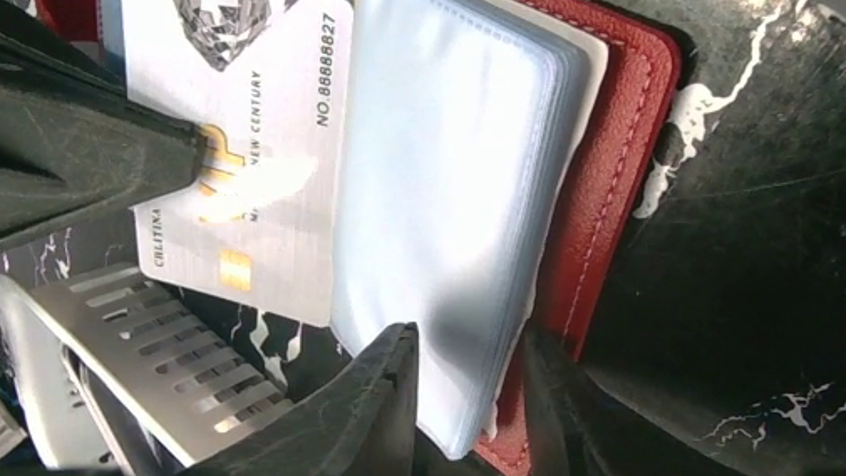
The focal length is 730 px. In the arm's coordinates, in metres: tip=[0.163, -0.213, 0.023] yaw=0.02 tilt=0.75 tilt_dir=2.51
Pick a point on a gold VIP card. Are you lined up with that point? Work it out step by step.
Gold VIP card: pixel (233, 36)
Going straight down, the gripper lands at: (467, 342)
Gap right in the image ~ -0.060 m
Gap up in the image ~ 0.056 m
Image right, in the arm's axes = (cos(yaw), sin(yaw)) = (cos(0.02), sin(0.02)) = (1.000, 0.020)
Image up, in the arm's axes = (-sin(yaw), cos(yaw)) = (-0.020, 1.000)
Move = gap right * image right + gap up * image up = -0.060 * (1.000, 0.020) + 0.056 * (-0.020, 1.000) = (-0.061, 0.055) m
New position = tip + move = (0.163, -0.213) + (-0.061, 0.055) = (0.102, -0.158) m
Distance to move = sqrt((-0.061)**2 + 0.055**2) = 0.082 m
Lined up (within 0.02 m)? 0.082 >= 0.02, so no
